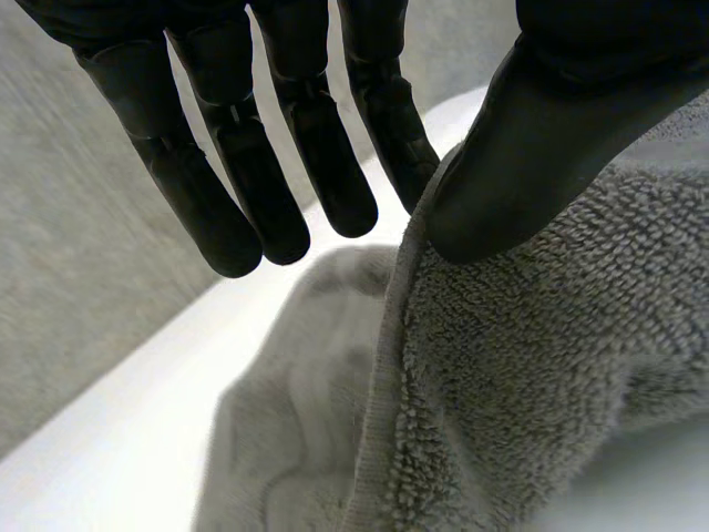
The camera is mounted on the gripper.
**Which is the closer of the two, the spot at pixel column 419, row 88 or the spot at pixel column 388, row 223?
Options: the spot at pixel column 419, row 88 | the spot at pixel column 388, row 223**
the spot at pixel column 388, row 223

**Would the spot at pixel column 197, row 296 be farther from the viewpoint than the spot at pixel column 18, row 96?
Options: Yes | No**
Yes

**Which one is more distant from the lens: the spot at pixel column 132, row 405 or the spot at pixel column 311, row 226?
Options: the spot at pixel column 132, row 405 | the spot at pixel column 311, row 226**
the spot at pixel column 311, row 226

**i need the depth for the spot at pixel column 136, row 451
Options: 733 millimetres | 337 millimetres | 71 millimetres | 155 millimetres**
337 millimetres

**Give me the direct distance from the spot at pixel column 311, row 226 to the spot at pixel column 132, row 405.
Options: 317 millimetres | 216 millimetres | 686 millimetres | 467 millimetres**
317 millimetres

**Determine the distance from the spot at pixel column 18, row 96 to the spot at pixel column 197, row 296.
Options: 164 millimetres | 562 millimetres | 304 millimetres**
304 millimetres

